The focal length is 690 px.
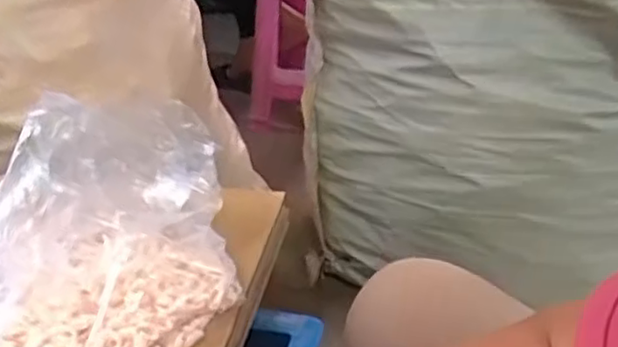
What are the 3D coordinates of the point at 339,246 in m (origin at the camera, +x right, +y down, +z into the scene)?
(0.050, 0.120, 1.119)

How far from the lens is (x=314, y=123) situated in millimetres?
1061

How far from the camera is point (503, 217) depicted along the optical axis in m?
0.933

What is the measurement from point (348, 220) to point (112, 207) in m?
0.597

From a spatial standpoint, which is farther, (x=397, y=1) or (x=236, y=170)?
(x=236, y=170)

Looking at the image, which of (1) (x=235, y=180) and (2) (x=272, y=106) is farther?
(2) (x=272, y=106)

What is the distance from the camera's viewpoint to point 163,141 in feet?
1.793

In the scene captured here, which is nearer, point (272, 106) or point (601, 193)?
point (601, 193)

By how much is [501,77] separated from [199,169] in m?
0.453

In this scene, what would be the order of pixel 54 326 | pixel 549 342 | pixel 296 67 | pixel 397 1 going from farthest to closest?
pixel 296 67 → pixel 397 1 → pixel 54 326 → pixel 549 342

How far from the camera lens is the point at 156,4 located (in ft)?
3.354

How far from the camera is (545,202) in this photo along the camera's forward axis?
0.908 m

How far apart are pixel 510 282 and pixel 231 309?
0.649 m

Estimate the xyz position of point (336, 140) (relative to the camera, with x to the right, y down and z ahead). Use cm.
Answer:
(4.1, -5.0, 103.8)

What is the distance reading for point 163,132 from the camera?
0.548 metres

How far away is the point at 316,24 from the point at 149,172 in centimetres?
53.3

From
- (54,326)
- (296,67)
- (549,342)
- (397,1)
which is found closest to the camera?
(549,342)

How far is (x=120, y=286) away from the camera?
472mm

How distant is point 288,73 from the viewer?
5.769 feet

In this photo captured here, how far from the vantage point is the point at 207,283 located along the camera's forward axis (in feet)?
1.592

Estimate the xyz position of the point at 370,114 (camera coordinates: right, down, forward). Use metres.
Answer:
(0.086, -0.082, 0.965)

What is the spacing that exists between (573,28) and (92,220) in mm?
590

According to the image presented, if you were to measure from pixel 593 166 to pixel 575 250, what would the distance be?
0.530 feet
